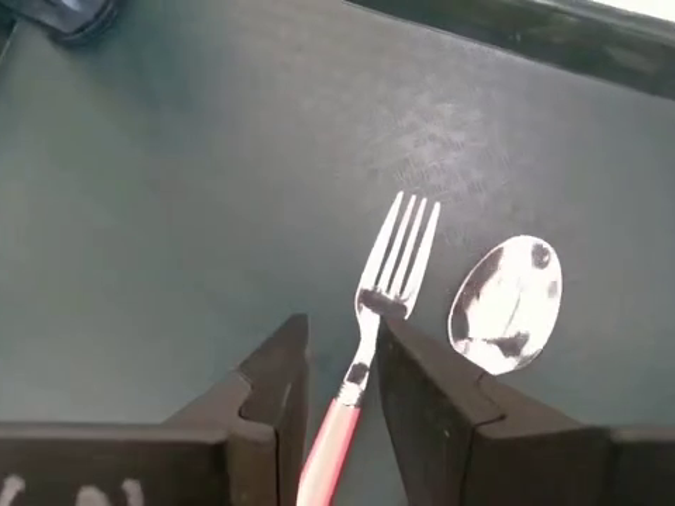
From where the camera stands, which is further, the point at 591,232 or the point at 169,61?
the point at 169,61

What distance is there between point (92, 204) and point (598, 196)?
0.261m

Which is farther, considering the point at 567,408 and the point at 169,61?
the point at 169,61

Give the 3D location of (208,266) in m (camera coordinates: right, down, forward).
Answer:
(-0.068, 0.007, 0.236)

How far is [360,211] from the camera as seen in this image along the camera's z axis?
228 mm

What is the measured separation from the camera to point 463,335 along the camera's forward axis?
0.214 metres

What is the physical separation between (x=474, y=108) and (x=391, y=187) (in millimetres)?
55

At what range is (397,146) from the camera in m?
0.230

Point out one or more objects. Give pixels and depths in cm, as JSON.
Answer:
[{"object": "spoon", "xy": [506, 301], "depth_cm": 21.3}, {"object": "fork", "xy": [387, 287], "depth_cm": 22.1}]

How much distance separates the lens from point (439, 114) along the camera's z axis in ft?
0.751

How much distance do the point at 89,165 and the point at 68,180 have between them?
0.016 meters

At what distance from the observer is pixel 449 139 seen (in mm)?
227

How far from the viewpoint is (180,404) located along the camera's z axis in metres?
0.229

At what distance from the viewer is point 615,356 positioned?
206mm

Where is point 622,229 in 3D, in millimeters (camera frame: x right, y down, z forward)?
(126, -10, 212)

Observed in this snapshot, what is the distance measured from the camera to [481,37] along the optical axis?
0.230 m

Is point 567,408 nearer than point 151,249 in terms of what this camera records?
Yes
